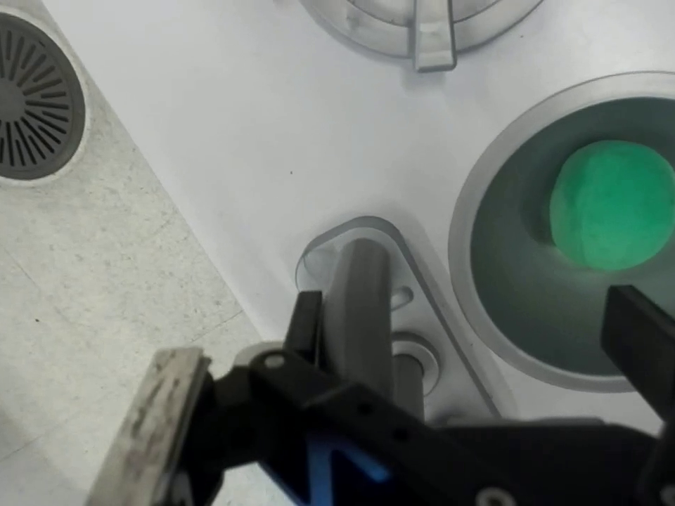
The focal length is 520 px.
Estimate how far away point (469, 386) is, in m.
0.312
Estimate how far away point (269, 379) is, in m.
0.108
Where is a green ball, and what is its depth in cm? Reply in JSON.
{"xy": [616, 203], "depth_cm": 27.5}
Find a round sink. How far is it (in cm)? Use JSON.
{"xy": [462, 245], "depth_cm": 28.4}
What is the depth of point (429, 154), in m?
0.276
